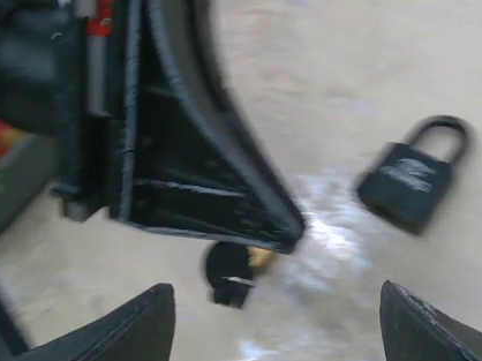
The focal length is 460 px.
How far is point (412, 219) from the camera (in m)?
0.293
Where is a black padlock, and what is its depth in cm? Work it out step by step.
Position in the image: (403, 189)
Edges: (388, 147), (449, 185)
Size in the image = sqrt((449 - 388)**2 + (185 - 147)**2) = 72 px
True size ~ 5.1 cm
Distance = focal length * true size / size in the image = 460 * 5.1 / 72 = 32.6 cm
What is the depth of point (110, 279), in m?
0.411
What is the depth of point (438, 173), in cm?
30.1
